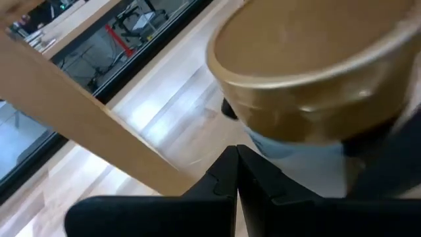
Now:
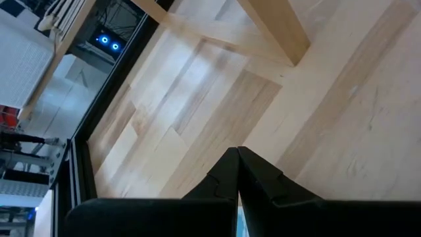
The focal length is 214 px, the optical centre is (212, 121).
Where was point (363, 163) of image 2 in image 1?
out of view
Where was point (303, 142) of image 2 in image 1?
out of view
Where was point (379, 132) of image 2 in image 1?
out of view
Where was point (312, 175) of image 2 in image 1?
out of view
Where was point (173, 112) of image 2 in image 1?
hidden
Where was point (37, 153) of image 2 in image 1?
out of view
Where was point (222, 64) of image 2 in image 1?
[135, 183]
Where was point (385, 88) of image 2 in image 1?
out of view
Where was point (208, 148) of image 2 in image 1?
out of view
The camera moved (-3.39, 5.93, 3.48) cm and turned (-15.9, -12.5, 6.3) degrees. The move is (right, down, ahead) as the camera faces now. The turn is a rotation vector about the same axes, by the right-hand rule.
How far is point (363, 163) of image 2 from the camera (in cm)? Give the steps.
Match in image 1: out of view, so can't triangulate
Depth by eye ≈ 10.4 cm
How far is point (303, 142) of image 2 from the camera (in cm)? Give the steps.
Match in image 1: out of view, so can't triangulate
Depth by eye ≈ 12.7 cm
